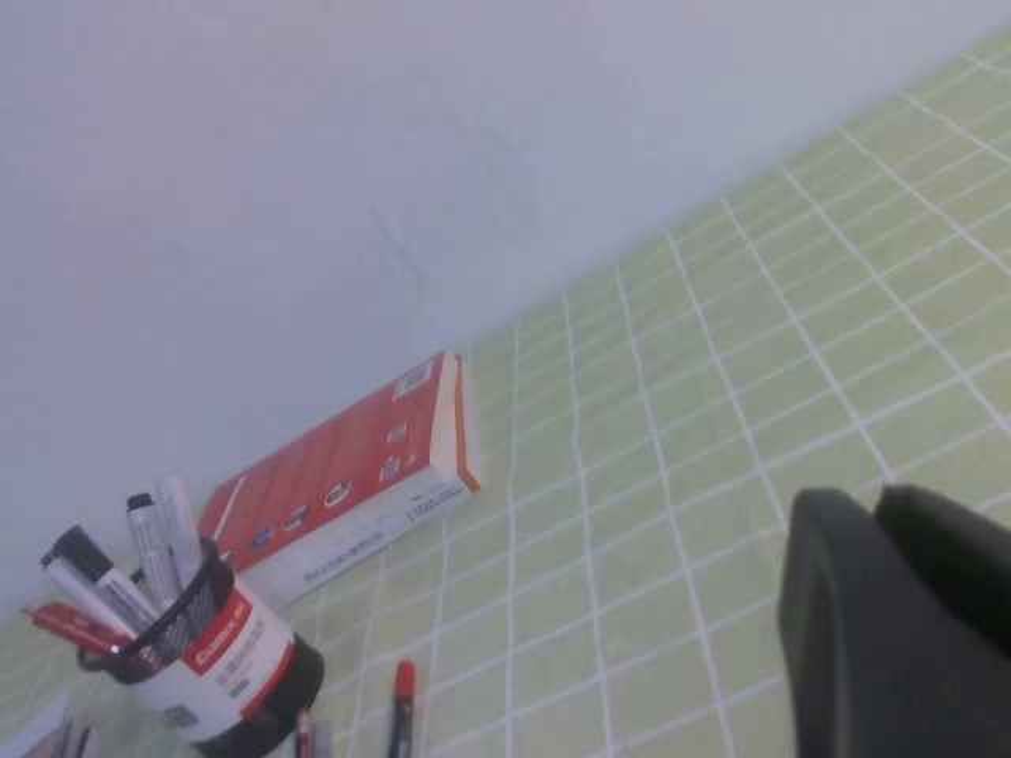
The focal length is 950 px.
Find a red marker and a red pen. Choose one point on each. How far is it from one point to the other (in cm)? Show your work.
Red marker: pixel (405, 670), depth ≈ 48.8 cm
Red pen: pixel (60, 619), depth ≈ 50.6 cm
Difference in the image plane ≈ 18.4 cm
Depth difference = 50.6 - 48.8 = 1.8 cm
Distance = √(difference in the image plane² + depth difference²) = √(18.4² + 1.8²) = 18.5 cm
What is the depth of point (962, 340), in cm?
44.8
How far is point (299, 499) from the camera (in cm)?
67.7
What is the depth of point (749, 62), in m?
0.703
